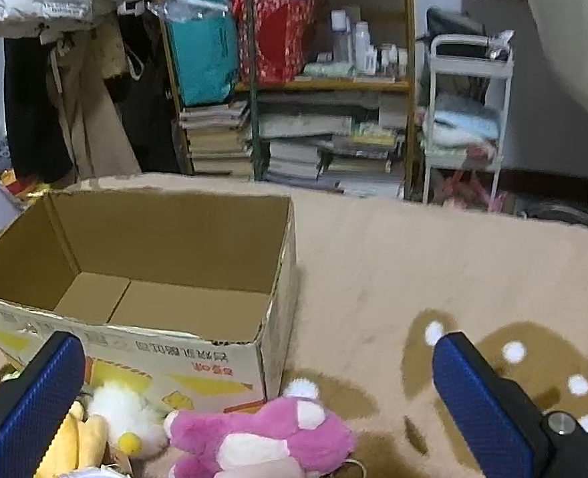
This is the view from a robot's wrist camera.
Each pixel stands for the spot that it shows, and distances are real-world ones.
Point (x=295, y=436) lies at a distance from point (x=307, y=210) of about 33.0 cm.
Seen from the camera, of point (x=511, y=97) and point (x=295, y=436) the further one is point (x=511, y=97).
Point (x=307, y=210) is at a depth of 52.2 cm.
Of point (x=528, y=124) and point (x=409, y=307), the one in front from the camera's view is point (x=409, y=307).
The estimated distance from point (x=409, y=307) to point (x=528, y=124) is 115.2 cm.
